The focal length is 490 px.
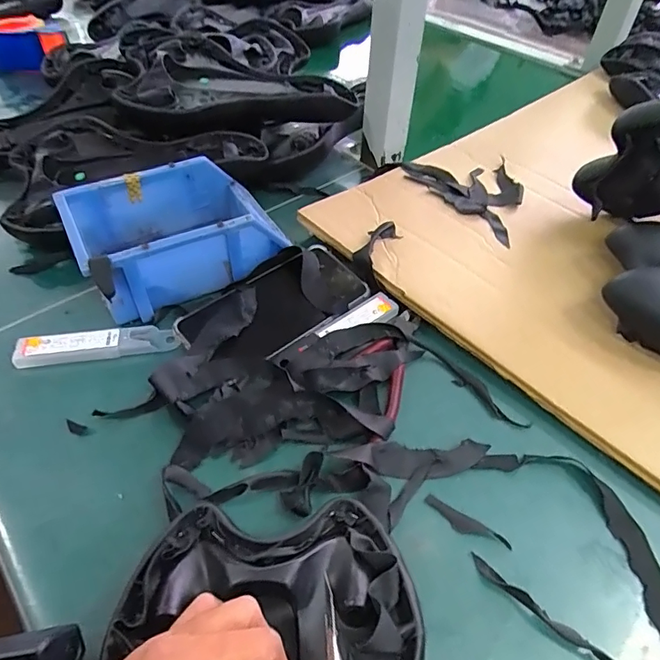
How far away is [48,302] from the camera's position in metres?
0.449

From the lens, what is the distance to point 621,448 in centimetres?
35.2

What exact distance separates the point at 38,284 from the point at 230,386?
240mm

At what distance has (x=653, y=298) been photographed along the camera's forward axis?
39.9 centimetres

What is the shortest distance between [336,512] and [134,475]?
15.0 cm

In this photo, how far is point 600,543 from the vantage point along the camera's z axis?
31.7 cm

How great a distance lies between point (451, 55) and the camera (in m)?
1.431

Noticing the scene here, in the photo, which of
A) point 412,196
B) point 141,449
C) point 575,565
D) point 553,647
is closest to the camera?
point 553,647

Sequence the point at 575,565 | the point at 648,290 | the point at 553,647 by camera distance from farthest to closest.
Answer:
the point at 648,290
the point at 575,565
the point at 553,647

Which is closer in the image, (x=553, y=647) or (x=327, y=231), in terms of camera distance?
(x=553, y=647)

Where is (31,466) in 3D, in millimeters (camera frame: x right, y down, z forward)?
(-210, 96, 343)

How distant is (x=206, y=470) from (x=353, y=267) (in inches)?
9.25

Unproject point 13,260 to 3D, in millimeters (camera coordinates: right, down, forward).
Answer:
(-322, -70, 495)

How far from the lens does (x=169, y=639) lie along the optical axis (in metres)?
0.205

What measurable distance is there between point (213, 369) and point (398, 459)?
0.520 feet

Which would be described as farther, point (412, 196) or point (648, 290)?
point (412, 196)

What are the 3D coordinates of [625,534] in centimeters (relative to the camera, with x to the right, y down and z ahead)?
(19.5, 13.5, 32.2)

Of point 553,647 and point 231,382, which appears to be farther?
point 231,382

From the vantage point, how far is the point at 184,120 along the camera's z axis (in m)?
0.533

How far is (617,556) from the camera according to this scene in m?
0.313

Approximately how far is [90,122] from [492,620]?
594 mm

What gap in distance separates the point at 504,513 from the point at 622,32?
0.857m

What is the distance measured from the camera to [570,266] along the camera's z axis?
484 mm
